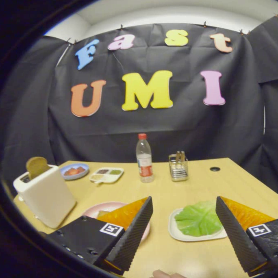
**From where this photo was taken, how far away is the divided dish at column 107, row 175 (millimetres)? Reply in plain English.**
The camera sees the divided dish at column 107, row 175 at a depth of 622 millimetres.

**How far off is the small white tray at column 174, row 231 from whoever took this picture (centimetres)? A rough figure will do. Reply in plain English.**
The camera is separated from the small white tray at column 174, row 231 by 24 centimetres.

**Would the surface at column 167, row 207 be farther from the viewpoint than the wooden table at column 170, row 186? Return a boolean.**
False

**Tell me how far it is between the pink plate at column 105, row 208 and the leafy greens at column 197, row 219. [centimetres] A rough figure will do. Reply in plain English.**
Measured in 3D, the distance from the pink plate at column 105, row 208 to the leafy greens at column 197, row 219 is 28 centimetres.

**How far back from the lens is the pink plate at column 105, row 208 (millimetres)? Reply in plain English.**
From the viewpoint of this photo, the pink plate at column 105, row 208 is 357 millimetres away.

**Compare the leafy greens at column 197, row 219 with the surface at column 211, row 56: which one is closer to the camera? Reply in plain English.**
Of the leafy greens at column 197, row 219 and the surface at column 211, row 56, the camera is closer to the leafy greens at column 197, row 219.

